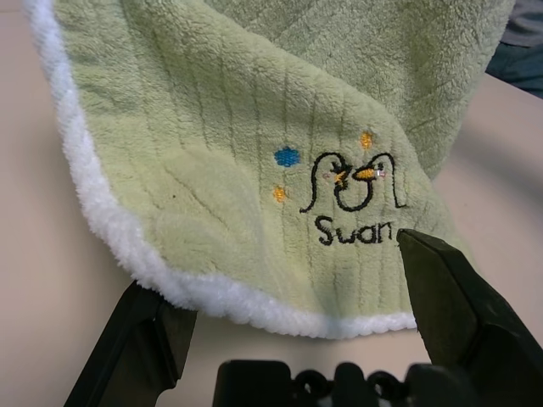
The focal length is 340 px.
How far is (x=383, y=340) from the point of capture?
182 millimetres

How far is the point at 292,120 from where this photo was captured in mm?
157

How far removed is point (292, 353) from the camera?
0.164m

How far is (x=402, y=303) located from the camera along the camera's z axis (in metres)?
0.182

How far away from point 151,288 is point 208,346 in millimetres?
83

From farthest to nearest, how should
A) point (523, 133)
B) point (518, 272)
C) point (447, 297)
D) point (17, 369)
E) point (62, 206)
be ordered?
point (523, 133) → point (518, 272) → point (62, 206) → point (17, 369) → point (447, 297)

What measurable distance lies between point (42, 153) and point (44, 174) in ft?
0.066

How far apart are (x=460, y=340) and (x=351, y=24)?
0.144m

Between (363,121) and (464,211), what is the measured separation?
7.14 inches

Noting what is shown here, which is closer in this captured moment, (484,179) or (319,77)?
(319,77)

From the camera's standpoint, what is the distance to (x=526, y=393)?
6.6 cm

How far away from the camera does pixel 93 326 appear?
0.140 meters

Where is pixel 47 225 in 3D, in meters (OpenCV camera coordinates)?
(-0.110, 0.008, 0.164)

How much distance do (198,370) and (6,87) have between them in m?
0.244

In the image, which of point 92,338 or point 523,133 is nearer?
point 92,338

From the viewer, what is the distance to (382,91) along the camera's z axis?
0.560 ft

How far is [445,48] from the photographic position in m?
0.160

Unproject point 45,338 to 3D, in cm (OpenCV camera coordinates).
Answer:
(-8.9, 5.2, 13.2)

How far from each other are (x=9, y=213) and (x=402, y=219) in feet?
0.650

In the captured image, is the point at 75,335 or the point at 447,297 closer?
the point at 447,297

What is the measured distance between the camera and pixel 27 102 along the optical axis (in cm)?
23.5

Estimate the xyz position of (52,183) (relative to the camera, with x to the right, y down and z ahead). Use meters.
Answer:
(-0.124, -0.014, 0.189)

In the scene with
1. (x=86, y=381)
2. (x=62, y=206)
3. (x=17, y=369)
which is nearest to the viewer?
(x=86, y=381)
